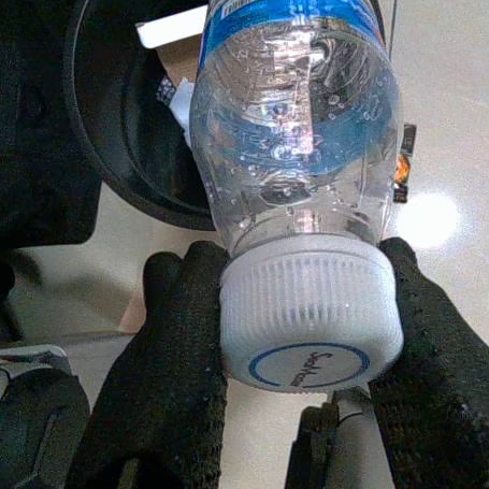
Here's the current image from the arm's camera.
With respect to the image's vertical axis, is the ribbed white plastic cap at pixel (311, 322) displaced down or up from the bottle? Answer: down
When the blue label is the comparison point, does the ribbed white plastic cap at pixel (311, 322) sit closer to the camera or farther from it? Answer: closer
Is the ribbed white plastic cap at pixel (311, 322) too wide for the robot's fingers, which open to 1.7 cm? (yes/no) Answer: Yes
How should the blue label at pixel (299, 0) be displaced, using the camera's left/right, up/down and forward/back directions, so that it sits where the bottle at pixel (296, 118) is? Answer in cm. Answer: left 0.2 / down 3.2 / back 1.1
